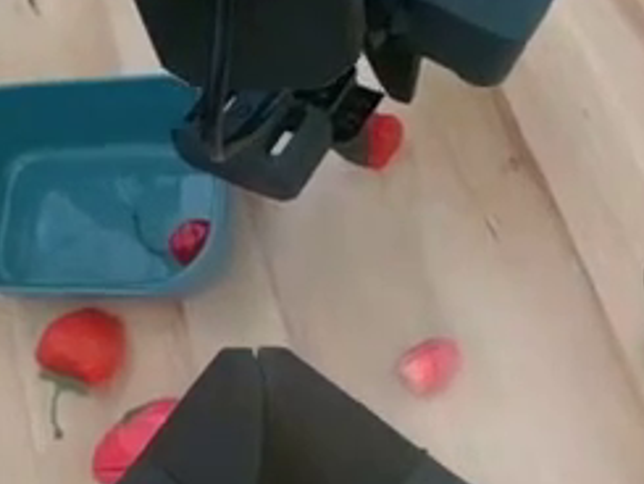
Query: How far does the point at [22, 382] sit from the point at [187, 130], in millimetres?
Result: Approximately 192 mm.
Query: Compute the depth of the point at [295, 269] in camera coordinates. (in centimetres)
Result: The camera is 42.6 cm from the point at [295, 269].
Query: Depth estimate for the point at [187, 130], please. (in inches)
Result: Depth: 12.4 in.
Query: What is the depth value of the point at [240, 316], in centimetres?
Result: 42.2 cm or so.
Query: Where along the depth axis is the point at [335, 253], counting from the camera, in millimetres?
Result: 425 mm.
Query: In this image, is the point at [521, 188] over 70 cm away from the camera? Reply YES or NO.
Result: NO.
